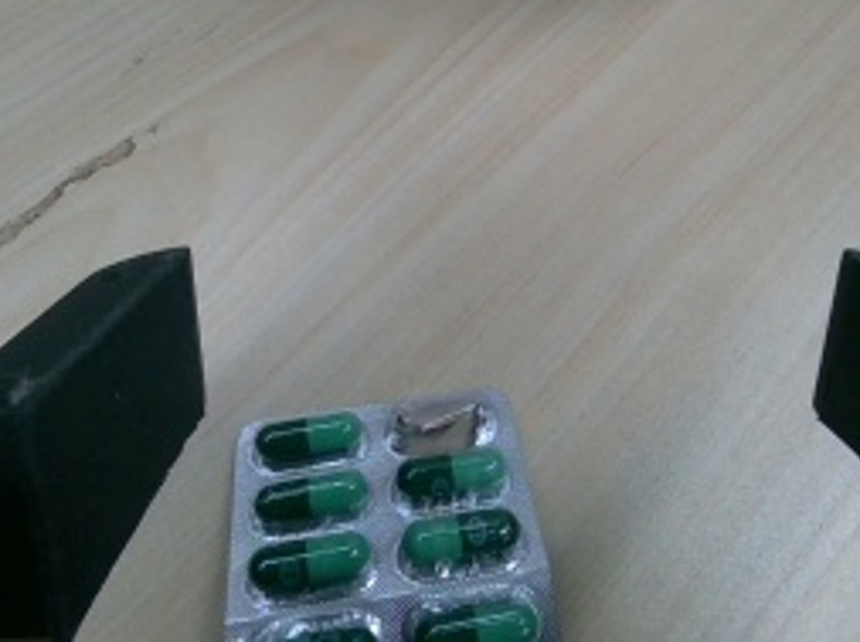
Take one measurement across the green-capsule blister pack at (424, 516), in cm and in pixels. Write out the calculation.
Actual size ≈ 5.8 cm
Endpoints: (232, 516), (535, 516)
Apparent size = 535 − 232 = 303 px
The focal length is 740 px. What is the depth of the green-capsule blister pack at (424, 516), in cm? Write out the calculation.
Depth = focal length × actual size / apparent size = 740 × 5.8 / 303 = 14.2 cm
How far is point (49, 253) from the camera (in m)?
0.174
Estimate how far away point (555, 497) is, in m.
0.150
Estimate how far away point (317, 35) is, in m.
0.210
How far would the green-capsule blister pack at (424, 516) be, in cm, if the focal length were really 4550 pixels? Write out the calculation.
Depth = focal length × actual size / apparent size = 4550 × 5.8 / 303 = 87.1 cm
